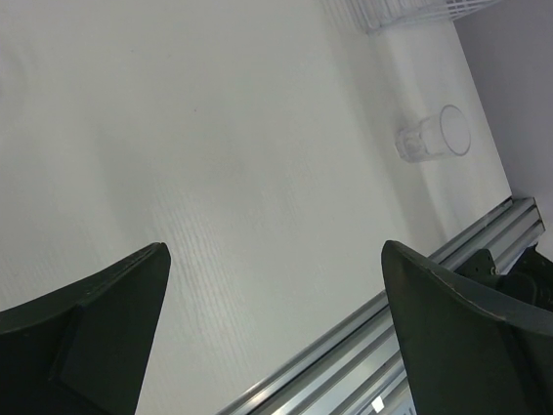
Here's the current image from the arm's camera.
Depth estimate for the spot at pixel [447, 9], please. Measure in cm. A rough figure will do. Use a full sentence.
The distance from the camera to the spot at pixel [447, 9] is 62 cm.

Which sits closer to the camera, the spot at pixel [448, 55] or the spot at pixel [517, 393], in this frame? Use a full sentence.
Of the spot at pixel [448, 55] and the spot at pixel [517, 393], nearest the camera position is the spot at pixel [517, 393].

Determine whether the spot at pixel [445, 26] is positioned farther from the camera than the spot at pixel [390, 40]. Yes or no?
yes

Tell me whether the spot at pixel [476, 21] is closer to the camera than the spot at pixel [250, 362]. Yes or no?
no

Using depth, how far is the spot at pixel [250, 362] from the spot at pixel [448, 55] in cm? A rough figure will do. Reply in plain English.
Straight-line distance, the spot at pixel [250, 362] to the spot at pixel [448, 55]: 56 cm.

